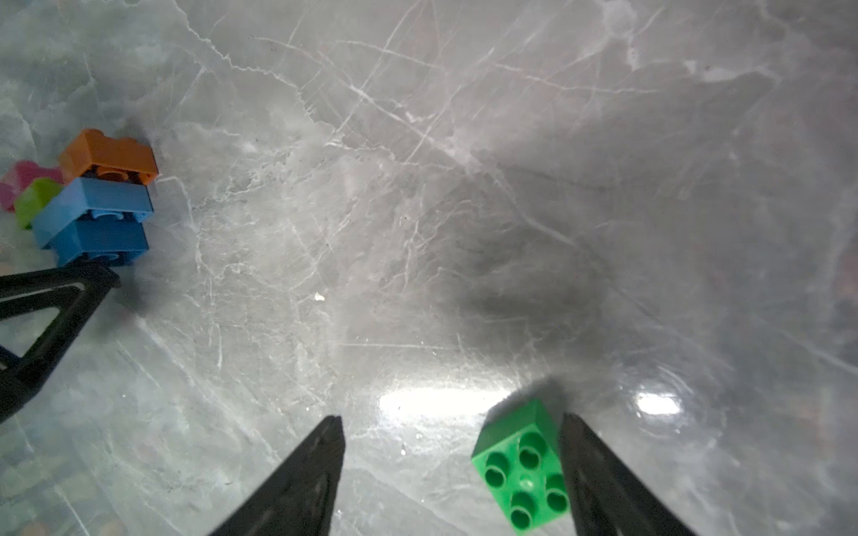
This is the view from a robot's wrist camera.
In the camera image, the loose green brick seen at (522, 464) is present on which side of the orange brick seen at (108, 155): left or right? right
Between the claim that the loose green brick seen at (522, 464) is further left than the orange brick seen at (108, 155) and the claim that the orange brick seen at (108, 155) is further left than the loose green brick seen at (522, 464), which is mistaken, the second claim or the first claim? the first claim
If the photo were a map with north at the top, would the orange brick seen at (108, 155) be north of the loose green brick seen at (522, 464)? yes
